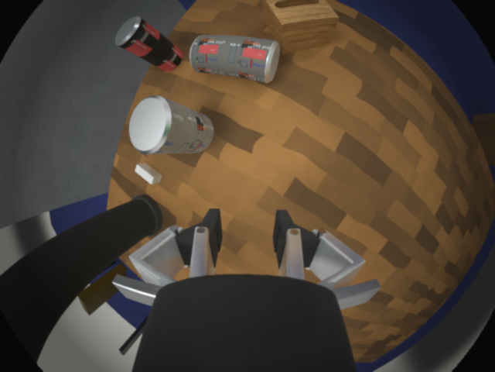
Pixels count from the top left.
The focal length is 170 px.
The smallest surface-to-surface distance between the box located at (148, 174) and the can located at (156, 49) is 18.6 cm.
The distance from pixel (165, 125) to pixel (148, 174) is 16.6 cm.
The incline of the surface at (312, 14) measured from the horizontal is 0°.
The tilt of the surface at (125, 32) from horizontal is 1°.
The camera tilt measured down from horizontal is 75°.
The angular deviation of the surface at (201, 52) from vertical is 65°.
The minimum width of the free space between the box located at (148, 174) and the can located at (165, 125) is 7.3 cm.
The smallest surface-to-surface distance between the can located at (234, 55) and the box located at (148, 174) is 19.3 cm.
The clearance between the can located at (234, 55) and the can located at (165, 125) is 6.5 cm.
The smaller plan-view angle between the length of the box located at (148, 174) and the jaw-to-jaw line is 28°.
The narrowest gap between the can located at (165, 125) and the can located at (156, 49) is 10.9 cm.
